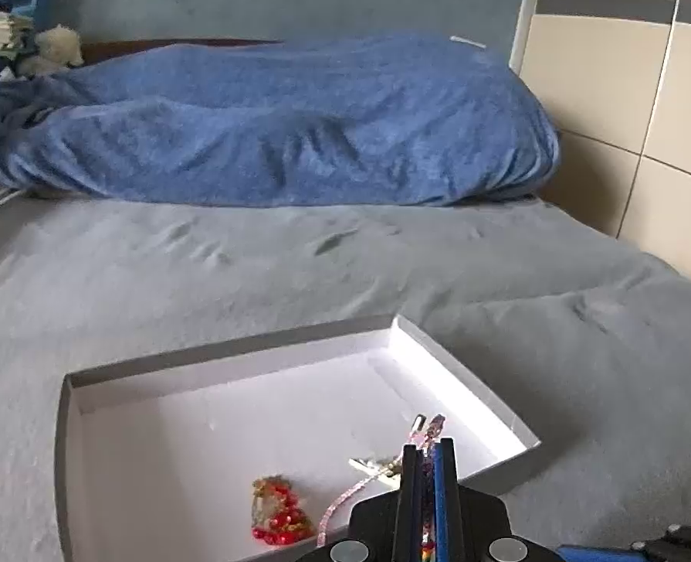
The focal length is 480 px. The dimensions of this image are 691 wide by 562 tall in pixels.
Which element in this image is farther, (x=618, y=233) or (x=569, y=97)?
(x=569, y=97)

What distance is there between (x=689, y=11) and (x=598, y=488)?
1.594 meters

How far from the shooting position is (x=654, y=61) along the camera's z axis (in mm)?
1235

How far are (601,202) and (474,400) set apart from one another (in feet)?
4.901

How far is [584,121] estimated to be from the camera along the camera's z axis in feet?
5.169

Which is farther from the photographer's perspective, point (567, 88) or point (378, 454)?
point (567, 88)

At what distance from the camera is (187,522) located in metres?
0.245

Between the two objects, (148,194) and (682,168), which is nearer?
(148,194)

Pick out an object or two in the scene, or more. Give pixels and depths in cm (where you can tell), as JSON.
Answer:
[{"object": "pink cord necklace", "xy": [362, 483]}, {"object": "shallow white box", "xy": [122, 419], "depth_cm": 31.7}, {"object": "blue blanket", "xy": [276, 125], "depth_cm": 94.1}]

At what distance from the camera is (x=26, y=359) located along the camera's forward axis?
14.56 inches

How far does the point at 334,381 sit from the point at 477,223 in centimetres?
60.1

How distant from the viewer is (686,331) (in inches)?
20.57

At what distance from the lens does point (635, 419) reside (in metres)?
0.353

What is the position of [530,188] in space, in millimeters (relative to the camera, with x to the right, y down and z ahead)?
(428, -229, 1057)

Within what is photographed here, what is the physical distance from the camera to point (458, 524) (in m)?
0.079

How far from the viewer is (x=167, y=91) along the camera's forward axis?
1.021 metres

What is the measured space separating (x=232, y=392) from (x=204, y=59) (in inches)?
38.59

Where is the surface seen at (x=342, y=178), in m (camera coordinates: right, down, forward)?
(-0.010, -0.210, 0.967)
